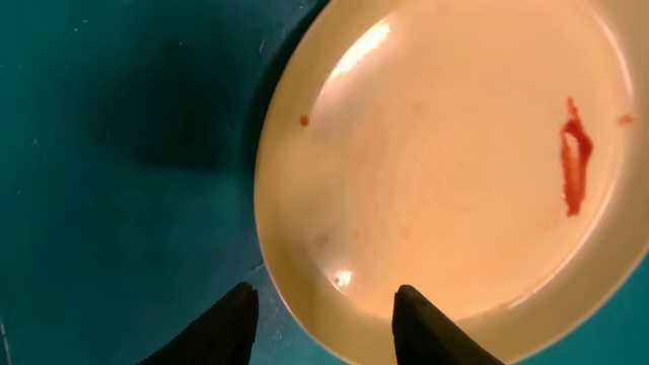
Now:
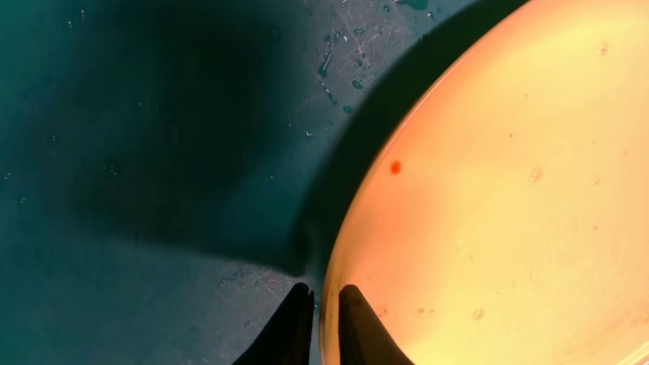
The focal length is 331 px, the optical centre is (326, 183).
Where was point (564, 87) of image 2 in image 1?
[448, 56]
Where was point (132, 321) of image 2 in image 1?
[137, 261]
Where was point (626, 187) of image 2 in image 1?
[512, 131]
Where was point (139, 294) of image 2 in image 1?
[142, 238]
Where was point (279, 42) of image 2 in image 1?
[232, 37]
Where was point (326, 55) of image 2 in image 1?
[267, 44]
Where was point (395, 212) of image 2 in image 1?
[332, 159]
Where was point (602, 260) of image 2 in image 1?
[506, 192]
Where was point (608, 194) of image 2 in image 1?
[500, 137]
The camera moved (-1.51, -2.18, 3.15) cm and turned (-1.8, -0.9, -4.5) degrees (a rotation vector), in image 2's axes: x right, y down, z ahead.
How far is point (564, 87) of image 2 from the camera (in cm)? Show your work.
Same point in image 1: (448, 56)
Lens distortion: small
With the camera's turn undone = (448, 56) rotated by (1.8, 0.9, 4.5) degrees = (466, 54)
Parallax in x = 466 − 564 = -98 px
Pixels from centre = 466 − 326 = 140 px
Depth = (focal length × move right − pixels from centre × move ahead) ÷ parallax = (331 × (-1.51) − 140 × 3.15) ÷ (-98) = (-499.81 − 441) ÷ (-98) = -940.81 ÷ (-98) = 9.6 cm
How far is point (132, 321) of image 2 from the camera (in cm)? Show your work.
Same point in image 1: (137, 261)
Lens distortion: small
With the camera's turn undone = (137, 261) rotated by (1.8, 0.9, 4.5) degrees = (140, 235)
Parallax in y = 235 − 321 = -86 px
Pixels from centre = 235 − 183 = 52 px
Depth = (focal length × move down − pixels from centre × move ahead) ÷ parallax = (331 × (-2.18) − 52 × 3.15) ÷ (-86) = (-721.58 − 163.8) ÷ (-86) = -885.38 ÷ (-86) = 10.3 cm
